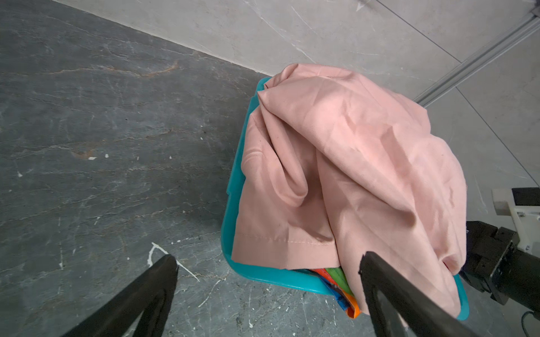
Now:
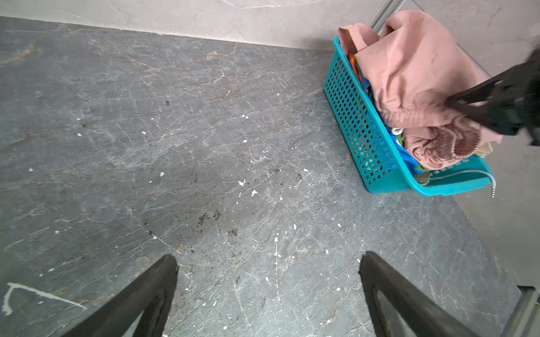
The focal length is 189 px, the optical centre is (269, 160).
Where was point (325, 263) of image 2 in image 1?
hidden
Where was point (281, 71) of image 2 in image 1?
hidden
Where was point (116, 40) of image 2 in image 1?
[228, 70]
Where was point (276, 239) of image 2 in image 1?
hidden
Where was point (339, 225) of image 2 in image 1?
hidden
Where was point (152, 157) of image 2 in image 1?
hidden
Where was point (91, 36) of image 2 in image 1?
[212, 64]
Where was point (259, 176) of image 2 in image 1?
hidden
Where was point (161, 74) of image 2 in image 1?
hidden
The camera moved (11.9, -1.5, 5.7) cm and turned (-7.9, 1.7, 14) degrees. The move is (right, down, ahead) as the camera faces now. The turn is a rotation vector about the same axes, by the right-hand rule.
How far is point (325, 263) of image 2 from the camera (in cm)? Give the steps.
Same point in image 1: hidden, so can't triangulate
Depth by eye: about 28.5 cm
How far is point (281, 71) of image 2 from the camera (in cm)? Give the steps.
Same point in image 1: hidden, so can't triangulate
Depth by eye: about 46.5 cm
